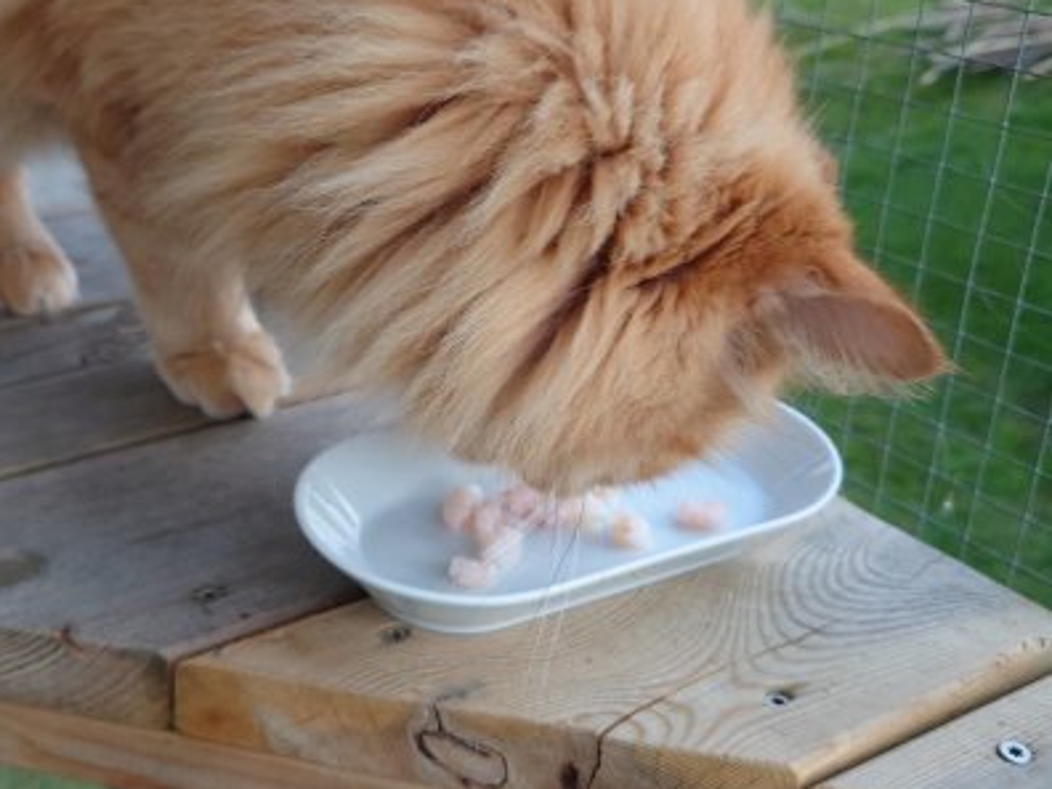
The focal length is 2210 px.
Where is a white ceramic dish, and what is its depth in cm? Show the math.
Pixel: (556, 569)
Endpoints: (312, 543), (838, 490)
Span in pixels = sqrt((838 - 312)**2 + (543 - 490)**2) = 529 px
True span ~ 21.0 cm
Depth = focal length * true span / span in pixels = 2210 * 21.0 / 529 = 87.7 cm
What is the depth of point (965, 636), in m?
0.810
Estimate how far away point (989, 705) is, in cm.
77.7
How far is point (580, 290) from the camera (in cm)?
78.8
